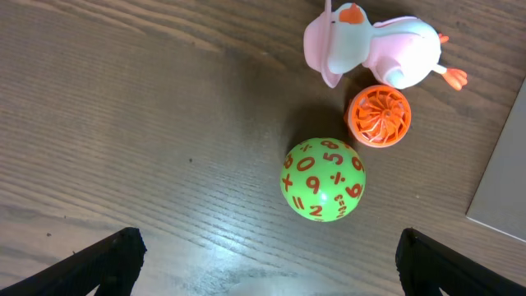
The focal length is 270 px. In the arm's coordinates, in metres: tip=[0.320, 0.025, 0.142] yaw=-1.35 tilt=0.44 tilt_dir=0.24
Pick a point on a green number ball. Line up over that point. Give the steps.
Green number ball: pixel (324, 171)
Where the gripper would land: (264, 182)
Offset right in the image ≈ 0.041 m
Offset up in the image ≈ 0.017 m
Image right, in the arm's axes = (cos(yaw), sin(yaw)) = (cos(-1.35), sin(-1.35)) = (0.219, -0.976)
Image up, in the arm's axes = (-sin(yaw), cos(yaw)) = (0.976, 0.219)
Move = offset right × image right + offset up × image up = 0.041 × (0.219, -0.976) + 0.017 × (0.976, 0.219) = (0.026, -0.036) m
New position = tip + move = (0.320, 0.025) + (0.026, -0.036) = (0.346, -0.011) m
Distance to move = √(0.026² + (-0.036)²) = 0.044 m
Lined up to begin with (within 0.02 m)? 0.044 ≥ 0.02, so no
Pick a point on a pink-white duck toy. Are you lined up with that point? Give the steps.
Pink-white duck toy: pixel (393, 45)
Where the gripper would land: (264, 182)
Offset right in the image ≈ 0.093 m
Offset up in the image ≈ 0.110 m
Image right, in the arm's axes = (cos(yaw), sin(yaw)) = (cos(-1.35), sin(-1.35)) = (0.219, -0.976)
Image up, in the arm's axes = (-sin(yaw), cos(yaw)) = (0.976, 0.219)
Move = offset right × image right + offset up × image up = 0.093 × (0.219, -0.976) + 0.110 × (0.976, 0.219) = (0.128, -0.067) m
New position = tip + move = (0.320, 0.025) + (0.128, -0.067) = (0.448, -0.042) m
Distance to move = √(0.128² + (-0.067)²) = 0.144 m
Lined up (within 0.02 m)? 0.144 ≥ 0.02, so no
